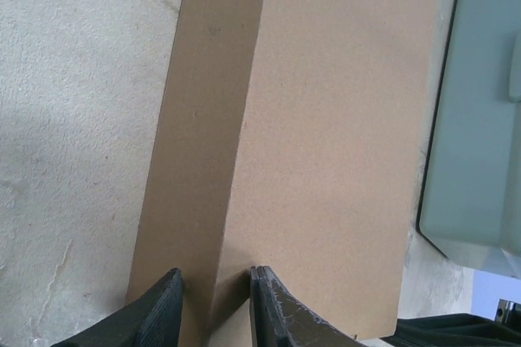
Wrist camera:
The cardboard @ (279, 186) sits 44 millimetres from the gripper's fingertips.
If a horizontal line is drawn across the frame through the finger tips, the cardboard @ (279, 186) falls above it.
